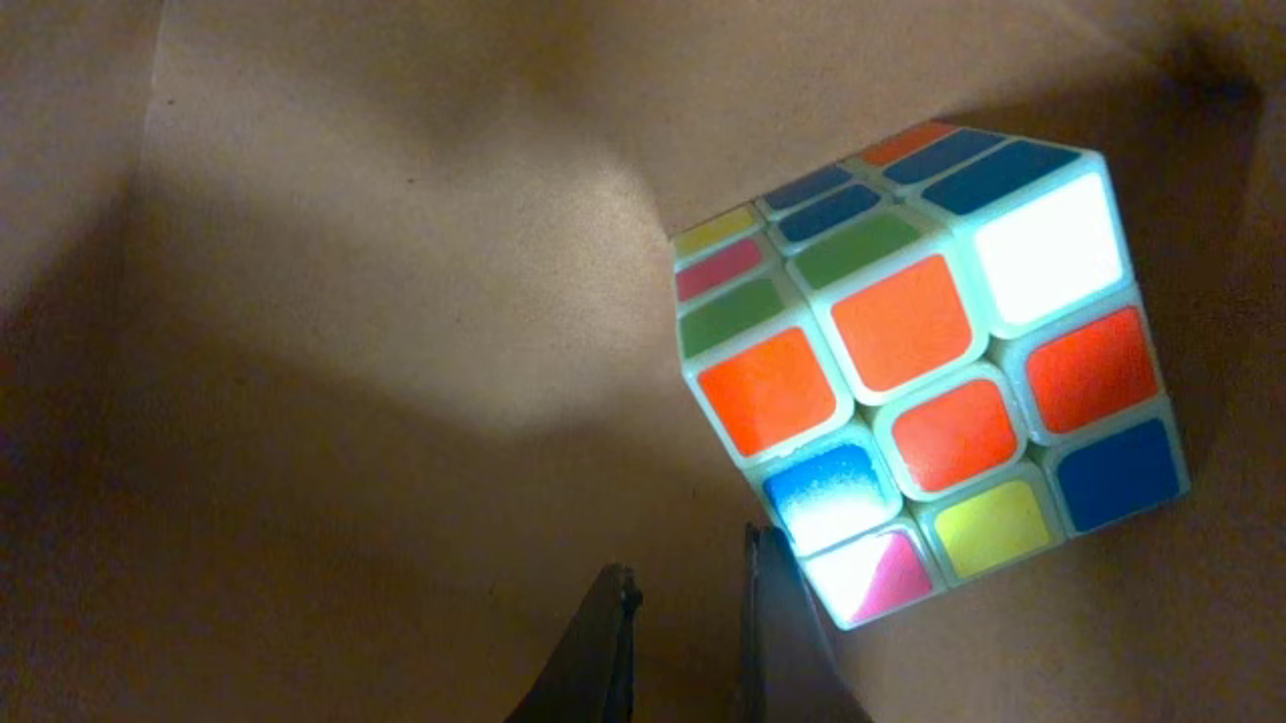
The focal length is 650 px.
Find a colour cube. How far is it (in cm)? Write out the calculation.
Pixel: (921, 370)
Opposite edges: (723, 441), (1132, 278)
Size in the image = √((1132 − 723)² + (441 − 278)²) = 440 px
Real size ≈ 5.7 cm
Depth = focal length × real size / size in the image = 650 × 5.7 / 440 = 8.4 cm
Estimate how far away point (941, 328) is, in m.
0.086
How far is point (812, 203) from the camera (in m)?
0.114
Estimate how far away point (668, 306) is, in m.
0.144
